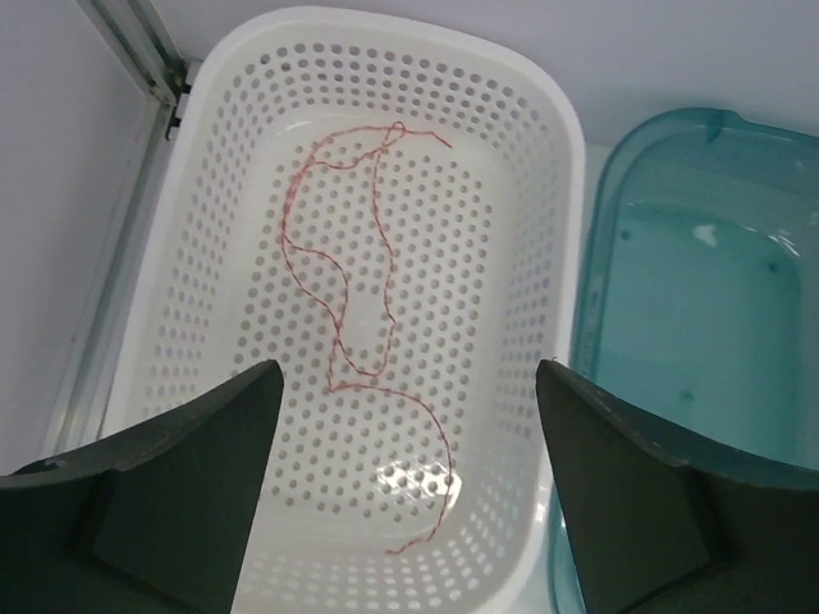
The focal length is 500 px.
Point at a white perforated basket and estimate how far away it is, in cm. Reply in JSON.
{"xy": [481, 214], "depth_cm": 38.2}
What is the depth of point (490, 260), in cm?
37.7
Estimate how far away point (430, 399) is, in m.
0.358
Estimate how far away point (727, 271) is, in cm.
40.2
